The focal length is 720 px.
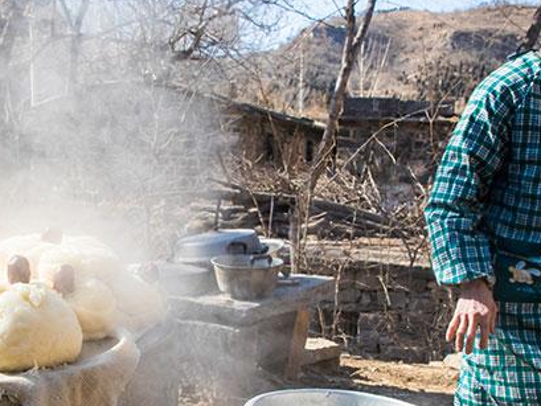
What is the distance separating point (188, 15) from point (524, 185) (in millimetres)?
8888

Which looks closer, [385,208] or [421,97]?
[385,208]

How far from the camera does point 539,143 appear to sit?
2.92 meters

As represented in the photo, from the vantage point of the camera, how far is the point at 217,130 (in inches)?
530

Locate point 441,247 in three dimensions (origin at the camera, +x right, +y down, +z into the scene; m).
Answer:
(0.63, 0.17, 2.76)

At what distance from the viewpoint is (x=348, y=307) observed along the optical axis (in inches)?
377

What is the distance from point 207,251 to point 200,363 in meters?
0.86

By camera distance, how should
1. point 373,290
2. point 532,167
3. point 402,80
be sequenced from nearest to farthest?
point 532,167 < point 373,290 < point 402,80

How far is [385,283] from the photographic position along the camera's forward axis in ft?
30.6

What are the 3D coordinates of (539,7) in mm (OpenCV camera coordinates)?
(3330, -2427, 9649)

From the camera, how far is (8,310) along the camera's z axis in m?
1.57

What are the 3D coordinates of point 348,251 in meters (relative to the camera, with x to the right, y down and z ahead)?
(1.05, 0.68, 9.97)

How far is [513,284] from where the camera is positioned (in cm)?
295

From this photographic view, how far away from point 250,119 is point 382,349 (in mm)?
7715

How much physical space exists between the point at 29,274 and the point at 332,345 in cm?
540

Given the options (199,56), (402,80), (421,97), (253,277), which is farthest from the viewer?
(402,80)

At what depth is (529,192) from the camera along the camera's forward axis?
2.92m

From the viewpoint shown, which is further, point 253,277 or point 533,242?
point 253,277

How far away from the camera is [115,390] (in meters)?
1.61

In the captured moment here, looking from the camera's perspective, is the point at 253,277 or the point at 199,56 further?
the point at 199,56

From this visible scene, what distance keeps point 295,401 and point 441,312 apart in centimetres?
673

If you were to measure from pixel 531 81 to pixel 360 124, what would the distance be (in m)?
11.0

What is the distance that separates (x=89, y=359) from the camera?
1.67m
